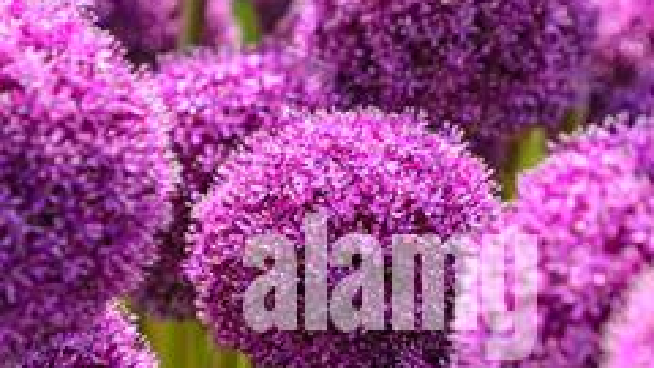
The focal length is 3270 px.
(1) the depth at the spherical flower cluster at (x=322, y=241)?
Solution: 103.3 cm
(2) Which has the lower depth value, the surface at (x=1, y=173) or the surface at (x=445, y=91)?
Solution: the surface at (x=1, y=173)
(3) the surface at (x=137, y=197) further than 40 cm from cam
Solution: yes
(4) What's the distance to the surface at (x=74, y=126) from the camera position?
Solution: 89.8 cm
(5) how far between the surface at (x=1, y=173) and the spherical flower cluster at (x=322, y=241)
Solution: 17.3 cm
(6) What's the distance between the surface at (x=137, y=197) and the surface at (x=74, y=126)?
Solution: 2.9 cm
